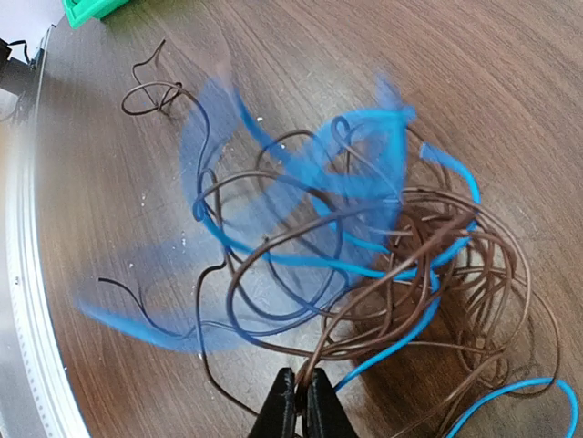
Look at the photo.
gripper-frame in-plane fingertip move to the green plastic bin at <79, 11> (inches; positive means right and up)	(-10.4, 8.4)
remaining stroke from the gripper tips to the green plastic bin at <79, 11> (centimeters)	26.7
